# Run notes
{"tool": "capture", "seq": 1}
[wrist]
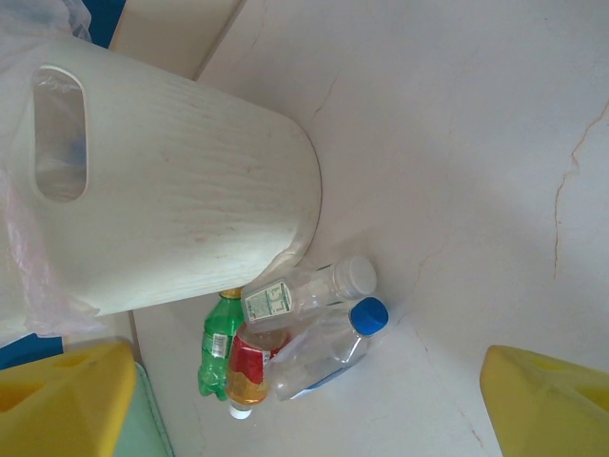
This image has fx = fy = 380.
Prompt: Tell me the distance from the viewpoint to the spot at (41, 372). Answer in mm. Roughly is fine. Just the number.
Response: 74

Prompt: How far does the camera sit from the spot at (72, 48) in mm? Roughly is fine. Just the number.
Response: 249

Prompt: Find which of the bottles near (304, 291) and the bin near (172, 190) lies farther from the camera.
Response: bottles

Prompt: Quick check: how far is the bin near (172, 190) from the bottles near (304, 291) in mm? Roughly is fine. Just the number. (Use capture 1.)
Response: 159

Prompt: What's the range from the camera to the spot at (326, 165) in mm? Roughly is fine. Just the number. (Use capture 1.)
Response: 419

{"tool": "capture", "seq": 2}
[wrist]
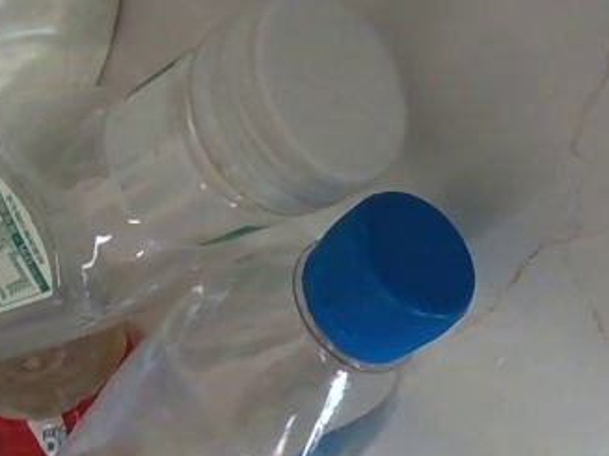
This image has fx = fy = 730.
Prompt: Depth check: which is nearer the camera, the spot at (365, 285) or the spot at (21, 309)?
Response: spot at (365, 285)

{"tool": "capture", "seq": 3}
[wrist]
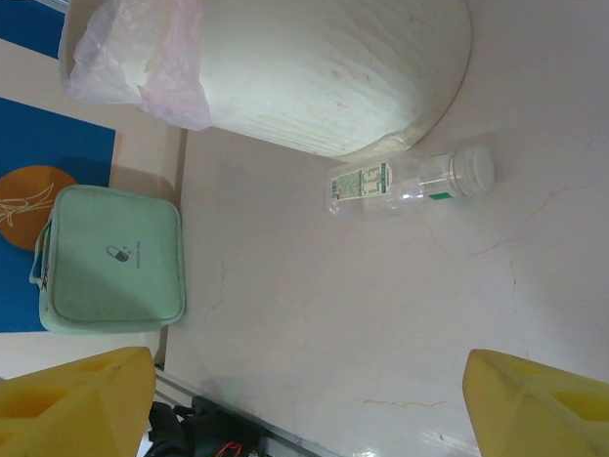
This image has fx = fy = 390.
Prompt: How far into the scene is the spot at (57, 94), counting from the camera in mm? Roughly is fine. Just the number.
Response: 739

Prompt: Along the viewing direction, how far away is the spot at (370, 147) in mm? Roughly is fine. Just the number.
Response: 376

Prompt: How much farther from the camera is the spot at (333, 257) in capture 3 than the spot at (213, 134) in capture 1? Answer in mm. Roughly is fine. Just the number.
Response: 147

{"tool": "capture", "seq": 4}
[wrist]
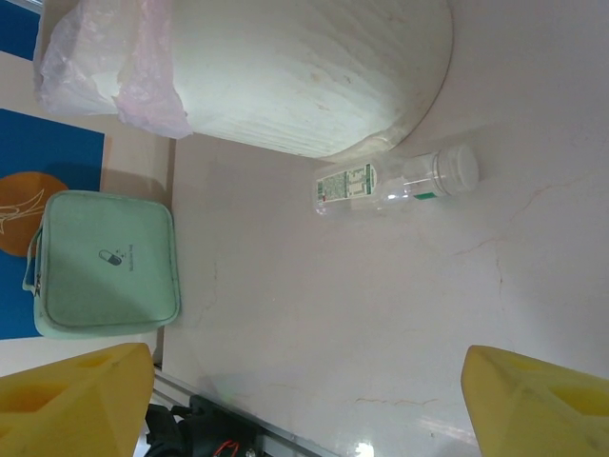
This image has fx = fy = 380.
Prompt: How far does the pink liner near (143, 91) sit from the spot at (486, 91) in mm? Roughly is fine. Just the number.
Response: 285

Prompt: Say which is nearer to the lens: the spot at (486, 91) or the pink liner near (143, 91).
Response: pink liner near (143, 91)

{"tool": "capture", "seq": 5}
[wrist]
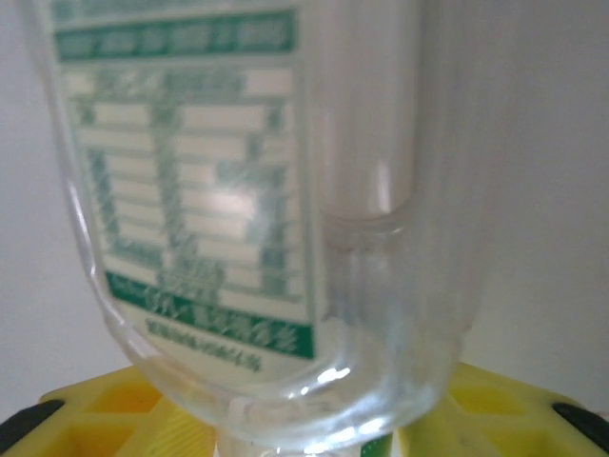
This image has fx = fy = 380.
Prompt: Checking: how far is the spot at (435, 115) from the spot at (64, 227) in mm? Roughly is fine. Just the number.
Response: 132

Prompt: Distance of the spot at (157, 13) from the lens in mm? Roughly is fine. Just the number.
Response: 101

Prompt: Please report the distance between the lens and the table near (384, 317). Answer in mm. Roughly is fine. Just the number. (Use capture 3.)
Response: 402

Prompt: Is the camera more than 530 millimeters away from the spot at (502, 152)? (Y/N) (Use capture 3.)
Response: N.

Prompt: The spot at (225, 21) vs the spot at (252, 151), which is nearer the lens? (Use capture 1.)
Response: spot at (252, 151)

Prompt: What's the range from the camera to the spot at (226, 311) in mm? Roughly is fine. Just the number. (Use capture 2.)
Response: 160

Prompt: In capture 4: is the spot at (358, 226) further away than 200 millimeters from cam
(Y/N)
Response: Y.

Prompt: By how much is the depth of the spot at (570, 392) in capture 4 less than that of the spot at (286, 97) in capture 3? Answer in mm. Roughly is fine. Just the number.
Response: 212

